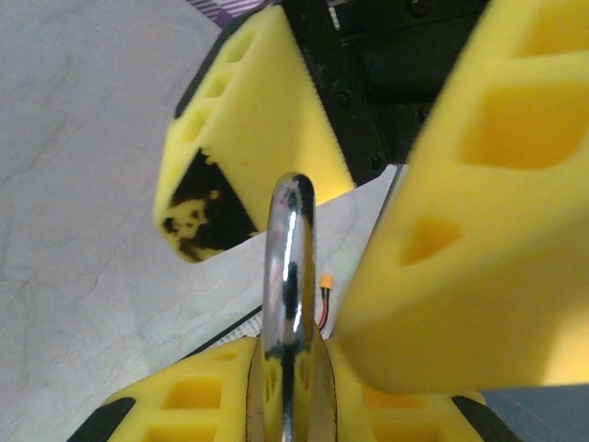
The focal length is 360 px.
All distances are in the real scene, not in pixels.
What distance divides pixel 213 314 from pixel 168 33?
0.43m

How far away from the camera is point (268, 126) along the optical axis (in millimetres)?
92

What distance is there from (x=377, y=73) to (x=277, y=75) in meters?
0.04

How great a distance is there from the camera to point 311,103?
102mm

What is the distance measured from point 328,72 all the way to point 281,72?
0.060ft

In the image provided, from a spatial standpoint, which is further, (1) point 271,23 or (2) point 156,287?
(2) point 156,287

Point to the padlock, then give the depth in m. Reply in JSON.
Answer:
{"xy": [291, 401], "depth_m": 0.058}

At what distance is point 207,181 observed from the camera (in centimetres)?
8.3

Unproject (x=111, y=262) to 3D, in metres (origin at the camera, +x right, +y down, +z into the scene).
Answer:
(-0.175, 0.040, 0.354)

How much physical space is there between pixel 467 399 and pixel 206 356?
5.3cm

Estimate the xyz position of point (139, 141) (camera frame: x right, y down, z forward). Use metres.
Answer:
(-0.180, -0.097, 0.433)

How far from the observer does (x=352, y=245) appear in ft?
1.66

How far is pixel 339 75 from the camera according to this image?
10.8 centimetres

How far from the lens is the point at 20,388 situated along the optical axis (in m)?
0.28

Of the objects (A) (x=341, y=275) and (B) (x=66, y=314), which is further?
(A) (x=341, y=275)

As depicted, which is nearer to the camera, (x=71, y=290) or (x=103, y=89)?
(x=71, y=290)

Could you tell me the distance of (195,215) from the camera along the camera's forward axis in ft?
0.27

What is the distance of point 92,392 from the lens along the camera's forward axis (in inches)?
11.72
